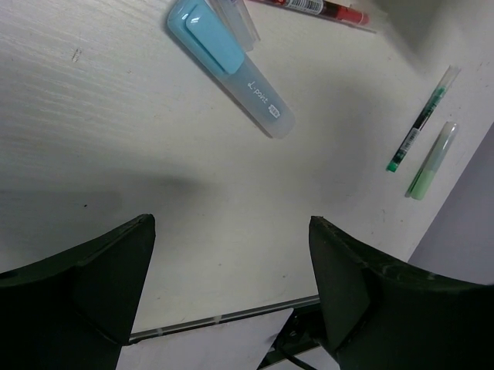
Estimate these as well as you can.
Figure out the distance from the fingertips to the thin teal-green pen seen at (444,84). 35.2 centimeters
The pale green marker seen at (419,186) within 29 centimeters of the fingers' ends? no
